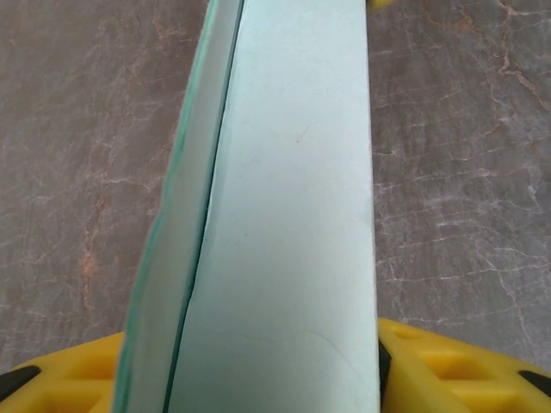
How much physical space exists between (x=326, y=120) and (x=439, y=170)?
0.120 meters

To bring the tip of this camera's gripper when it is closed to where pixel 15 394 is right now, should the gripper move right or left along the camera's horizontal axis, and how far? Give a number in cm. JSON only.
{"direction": "left", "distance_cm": 4.3}

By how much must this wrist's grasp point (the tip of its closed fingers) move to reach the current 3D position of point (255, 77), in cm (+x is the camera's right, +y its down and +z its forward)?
(-0.6, -7.1, 0.1)

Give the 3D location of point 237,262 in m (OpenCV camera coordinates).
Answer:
(-0.007, 0.012, 0.073)

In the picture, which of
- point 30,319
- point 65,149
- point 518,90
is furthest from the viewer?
point 65,149

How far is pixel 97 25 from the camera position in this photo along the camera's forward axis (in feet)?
1.109

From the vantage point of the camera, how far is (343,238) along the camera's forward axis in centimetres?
7.4

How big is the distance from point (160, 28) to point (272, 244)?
30.4cm

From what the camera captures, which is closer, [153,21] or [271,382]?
[271,382]

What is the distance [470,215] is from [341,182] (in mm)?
119

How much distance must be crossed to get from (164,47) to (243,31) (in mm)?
223

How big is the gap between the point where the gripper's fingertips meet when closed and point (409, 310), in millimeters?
89

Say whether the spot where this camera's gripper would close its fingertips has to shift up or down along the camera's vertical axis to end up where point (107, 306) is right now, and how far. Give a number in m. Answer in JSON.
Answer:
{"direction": "down", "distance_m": 0.024}

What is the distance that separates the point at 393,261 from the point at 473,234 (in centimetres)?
4.0

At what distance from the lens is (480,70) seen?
0.648 ft

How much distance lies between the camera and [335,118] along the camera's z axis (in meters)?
0.087

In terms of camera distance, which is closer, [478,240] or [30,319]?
[478,240]

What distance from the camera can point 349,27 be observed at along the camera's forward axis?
0.100m

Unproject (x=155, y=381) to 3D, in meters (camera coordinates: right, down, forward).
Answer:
(-0.023, 0.034, 0.066)

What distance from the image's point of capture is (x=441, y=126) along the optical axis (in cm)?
19.0

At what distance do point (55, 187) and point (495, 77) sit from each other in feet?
1.000

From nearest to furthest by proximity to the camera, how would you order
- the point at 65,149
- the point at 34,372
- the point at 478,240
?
the point at 34,372, the point at 478,240, the point at 65,149

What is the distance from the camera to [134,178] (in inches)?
9.29

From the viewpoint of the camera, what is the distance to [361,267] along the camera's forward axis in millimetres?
71

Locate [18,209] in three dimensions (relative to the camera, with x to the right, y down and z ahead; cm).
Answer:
(-19.2, 0.2, 25.5)

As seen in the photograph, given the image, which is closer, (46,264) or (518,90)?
(518,90)

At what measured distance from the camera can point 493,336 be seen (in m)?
0.142
